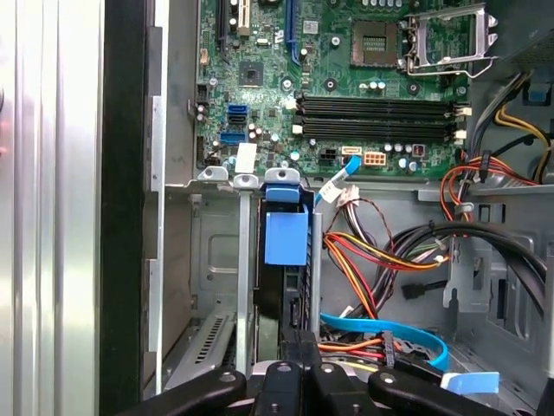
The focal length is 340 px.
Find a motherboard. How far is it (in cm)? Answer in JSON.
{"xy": [305, 80], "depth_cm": 30.5}
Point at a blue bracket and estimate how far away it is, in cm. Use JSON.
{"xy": [286, 227], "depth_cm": 17.0}
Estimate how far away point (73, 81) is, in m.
0.324
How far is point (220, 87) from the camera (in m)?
0.306
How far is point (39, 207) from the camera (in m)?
0.327
